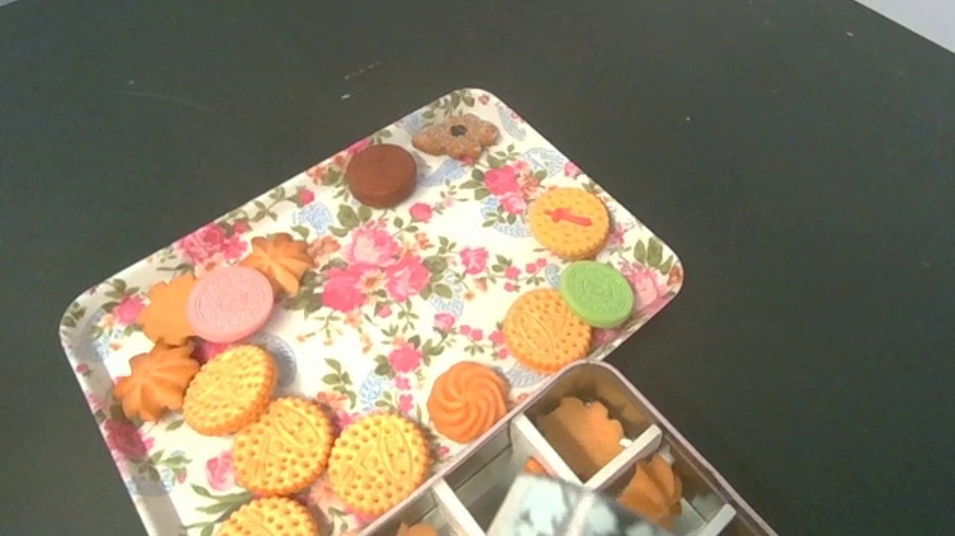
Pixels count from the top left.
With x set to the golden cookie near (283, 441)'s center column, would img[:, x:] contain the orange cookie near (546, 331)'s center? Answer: yes
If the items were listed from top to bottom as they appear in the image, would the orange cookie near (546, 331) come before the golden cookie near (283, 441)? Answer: yes
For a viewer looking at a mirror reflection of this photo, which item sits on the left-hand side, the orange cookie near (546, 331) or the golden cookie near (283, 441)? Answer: the orange cookie
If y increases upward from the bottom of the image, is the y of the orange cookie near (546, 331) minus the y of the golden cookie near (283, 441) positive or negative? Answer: positive
